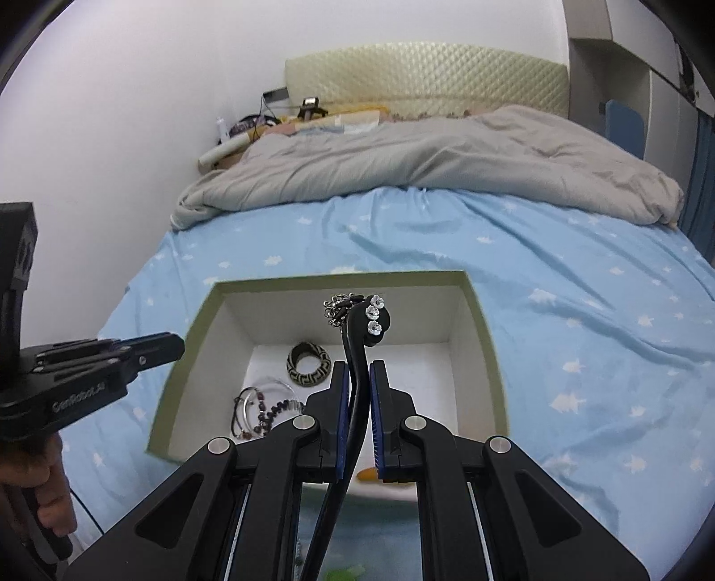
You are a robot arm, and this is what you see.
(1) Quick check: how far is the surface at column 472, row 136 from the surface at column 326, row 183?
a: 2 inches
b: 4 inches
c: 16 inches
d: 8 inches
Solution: c
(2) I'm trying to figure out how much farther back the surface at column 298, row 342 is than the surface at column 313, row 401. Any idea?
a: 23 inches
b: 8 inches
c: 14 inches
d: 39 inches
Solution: b
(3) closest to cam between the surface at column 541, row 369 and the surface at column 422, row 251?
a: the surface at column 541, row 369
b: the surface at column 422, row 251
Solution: a
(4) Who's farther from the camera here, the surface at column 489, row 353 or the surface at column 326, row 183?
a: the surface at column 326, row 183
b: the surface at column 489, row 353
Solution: a
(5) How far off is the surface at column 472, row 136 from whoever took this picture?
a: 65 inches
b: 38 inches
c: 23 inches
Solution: c
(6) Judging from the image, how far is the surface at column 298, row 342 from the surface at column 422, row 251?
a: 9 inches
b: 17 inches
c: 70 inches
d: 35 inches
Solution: a
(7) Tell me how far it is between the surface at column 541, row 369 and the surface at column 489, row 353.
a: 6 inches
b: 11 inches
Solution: a
